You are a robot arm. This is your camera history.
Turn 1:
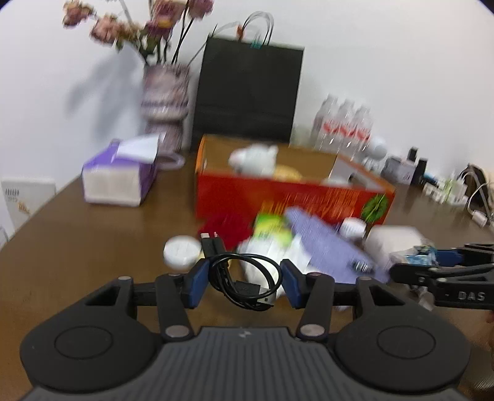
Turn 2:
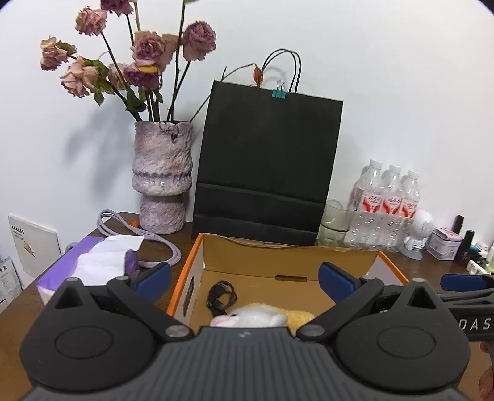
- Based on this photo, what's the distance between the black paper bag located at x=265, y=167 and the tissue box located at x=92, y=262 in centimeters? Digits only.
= 33.3
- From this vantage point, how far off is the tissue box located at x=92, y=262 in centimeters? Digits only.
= 23.5
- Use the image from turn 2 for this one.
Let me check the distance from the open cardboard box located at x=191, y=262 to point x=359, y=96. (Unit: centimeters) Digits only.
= 51.7
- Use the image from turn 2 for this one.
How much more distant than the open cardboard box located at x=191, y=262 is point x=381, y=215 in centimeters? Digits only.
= 21.3
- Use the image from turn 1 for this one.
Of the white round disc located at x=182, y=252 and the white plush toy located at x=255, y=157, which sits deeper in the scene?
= white plush toy
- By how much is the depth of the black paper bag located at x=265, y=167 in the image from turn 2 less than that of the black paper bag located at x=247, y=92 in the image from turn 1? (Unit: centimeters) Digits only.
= 10.2
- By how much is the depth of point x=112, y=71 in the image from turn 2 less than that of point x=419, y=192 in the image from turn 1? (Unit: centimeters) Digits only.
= 31.1
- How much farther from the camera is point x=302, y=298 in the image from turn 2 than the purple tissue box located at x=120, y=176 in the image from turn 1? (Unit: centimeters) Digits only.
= 4.9
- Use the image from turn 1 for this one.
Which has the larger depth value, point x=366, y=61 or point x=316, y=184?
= point x=366, y=61
